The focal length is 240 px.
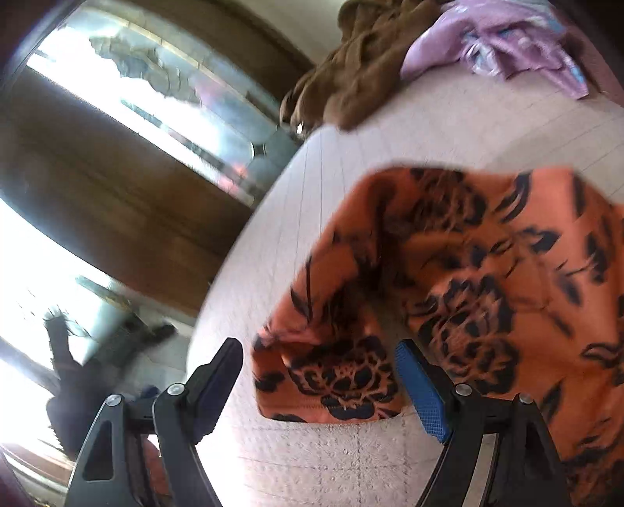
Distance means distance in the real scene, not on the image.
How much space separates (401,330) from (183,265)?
705 millimetres

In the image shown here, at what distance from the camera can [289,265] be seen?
22.0 centimetres

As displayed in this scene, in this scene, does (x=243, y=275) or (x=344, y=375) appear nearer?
(x=344, y=375)

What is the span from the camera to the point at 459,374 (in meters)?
0.093

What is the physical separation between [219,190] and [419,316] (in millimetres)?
682

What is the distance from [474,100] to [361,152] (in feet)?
0.472

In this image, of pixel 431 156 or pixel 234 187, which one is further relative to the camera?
pixel 234 187

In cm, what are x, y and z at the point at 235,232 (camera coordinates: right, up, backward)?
(-25.9, 12.6, -72.2)

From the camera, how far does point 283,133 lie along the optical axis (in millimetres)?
678

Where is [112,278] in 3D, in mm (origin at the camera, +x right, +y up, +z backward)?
(-619, -20, -522)

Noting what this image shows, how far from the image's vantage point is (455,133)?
159 mm

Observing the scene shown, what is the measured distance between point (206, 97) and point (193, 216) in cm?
36.4

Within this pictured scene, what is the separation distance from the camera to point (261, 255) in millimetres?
261

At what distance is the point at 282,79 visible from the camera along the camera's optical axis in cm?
58.3

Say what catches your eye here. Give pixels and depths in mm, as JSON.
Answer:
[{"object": "pink quilted bed", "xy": [351, 460], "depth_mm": 106}]

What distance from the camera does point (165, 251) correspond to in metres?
0.609

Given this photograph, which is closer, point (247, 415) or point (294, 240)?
point (247, 415)

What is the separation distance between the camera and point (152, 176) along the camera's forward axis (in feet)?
1.657
